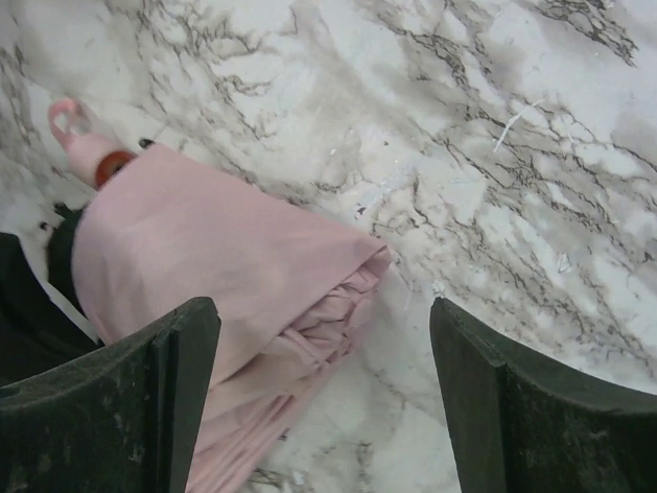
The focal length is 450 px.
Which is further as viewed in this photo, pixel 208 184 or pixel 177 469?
pixel 208 184

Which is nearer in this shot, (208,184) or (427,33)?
(208,184)

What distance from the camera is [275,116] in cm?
27.7

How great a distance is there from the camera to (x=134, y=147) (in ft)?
0.95

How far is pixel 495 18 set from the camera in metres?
0.26

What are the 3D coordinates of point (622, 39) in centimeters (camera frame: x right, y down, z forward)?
(16.3, -11.5, 24.6)

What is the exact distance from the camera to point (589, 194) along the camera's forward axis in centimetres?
24.3

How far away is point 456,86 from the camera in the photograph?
260 mm

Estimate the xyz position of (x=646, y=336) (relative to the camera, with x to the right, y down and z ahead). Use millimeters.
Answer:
(168, 48, 233)

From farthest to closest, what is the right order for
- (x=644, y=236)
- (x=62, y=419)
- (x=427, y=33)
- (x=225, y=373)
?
(x=427, y=33) → (x=644, y=236) → (x=225, y=373) → (x=62, y=419)

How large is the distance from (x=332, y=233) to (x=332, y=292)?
0.03 metres

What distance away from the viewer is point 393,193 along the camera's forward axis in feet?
0.86

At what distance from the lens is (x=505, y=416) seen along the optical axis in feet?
0.27

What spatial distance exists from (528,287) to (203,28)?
25.2 centimetres

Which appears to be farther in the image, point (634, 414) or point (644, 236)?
point (644, 236)

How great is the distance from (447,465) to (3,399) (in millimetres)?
231

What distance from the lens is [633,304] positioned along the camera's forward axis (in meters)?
0.24

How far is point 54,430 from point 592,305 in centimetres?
25.1

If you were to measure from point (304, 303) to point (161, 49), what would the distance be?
8.06 inches

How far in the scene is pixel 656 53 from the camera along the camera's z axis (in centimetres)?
24.3

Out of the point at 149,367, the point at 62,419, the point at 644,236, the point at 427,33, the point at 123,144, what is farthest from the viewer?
the point at 123,144

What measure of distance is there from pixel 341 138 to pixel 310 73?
45 millimetres

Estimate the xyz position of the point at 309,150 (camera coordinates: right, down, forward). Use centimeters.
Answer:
(-1.1, -5.7, 27.1)
